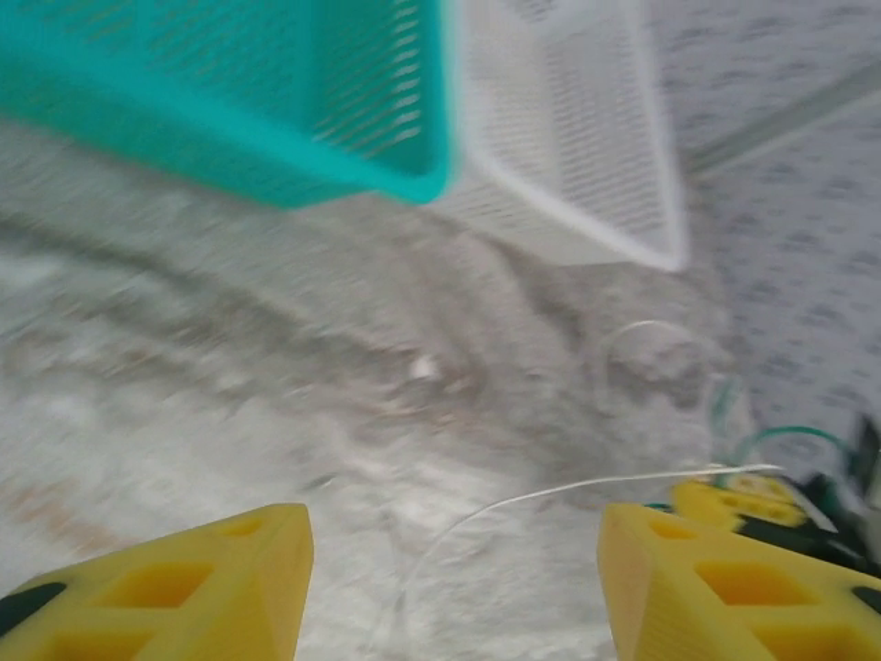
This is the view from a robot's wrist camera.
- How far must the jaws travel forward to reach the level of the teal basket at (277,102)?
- 292 millimetres
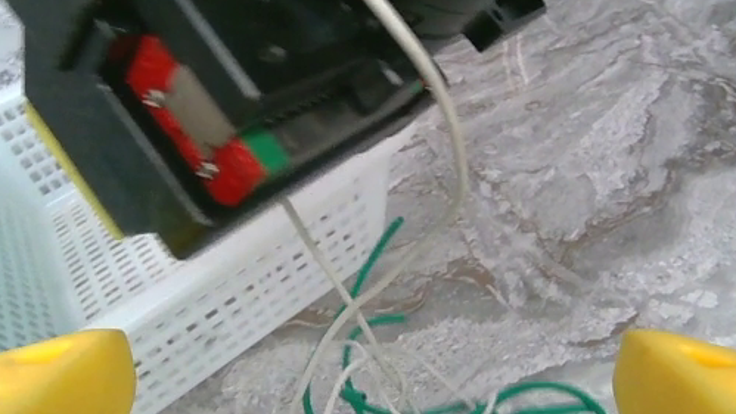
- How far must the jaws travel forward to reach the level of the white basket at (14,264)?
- 247 millimetres
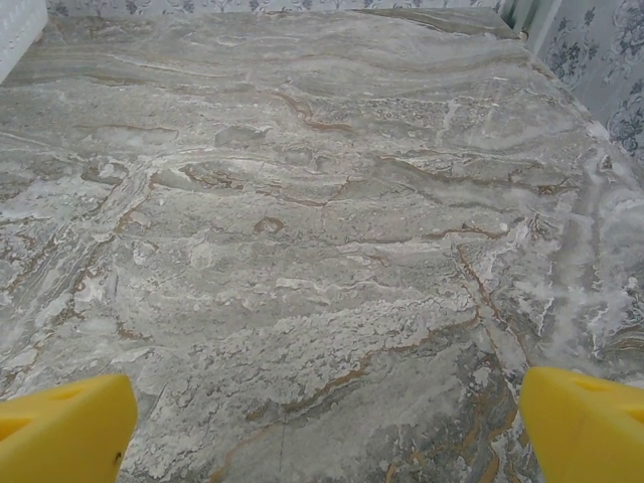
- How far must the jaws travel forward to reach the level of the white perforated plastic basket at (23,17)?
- 262 millimetres
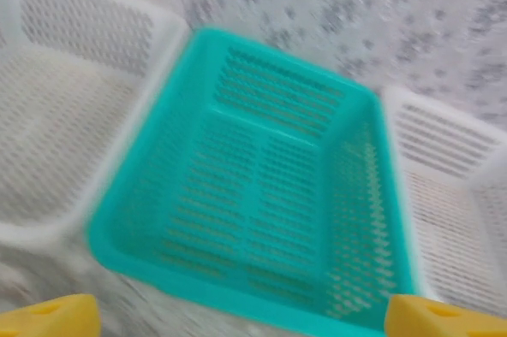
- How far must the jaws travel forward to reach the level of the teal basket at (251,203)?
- 292 millimetres
